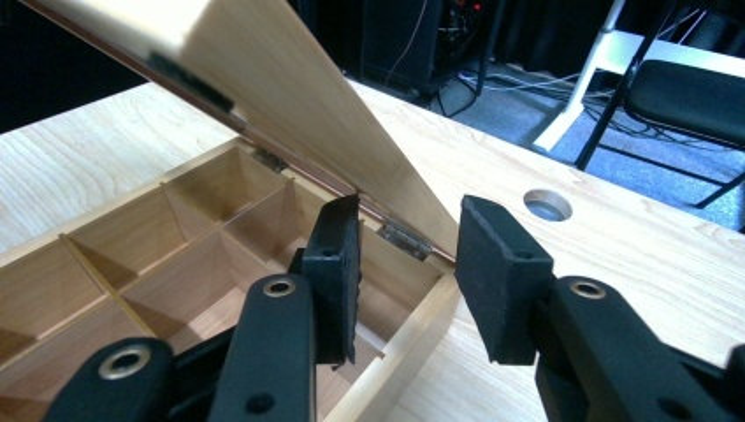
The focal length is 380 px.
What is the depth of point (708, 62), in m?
1.286
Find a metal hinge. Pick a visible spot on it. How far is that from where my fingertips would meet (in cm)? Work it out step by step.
Where the fingertips would meet: at (402, 233), depth: about 11.2 cm
Metal hinge: at (392, 236), depth: about 26.1 cm
Ahead = object depth - fingertip depth = 26.1 - 11.2 = 14.9 cm
Right of the fingertips: about 0.5 cm
Down from the fingertips: about 1.1 cm
Straight-line distance = sqrt(ahead^2 + right^2 + down^2) = sqrt(14.9^2 + 0.5^2 + 1.1^2) = 14.9 cm
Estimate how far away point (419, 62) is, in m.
1.618
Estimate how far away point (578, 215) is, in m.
0.392
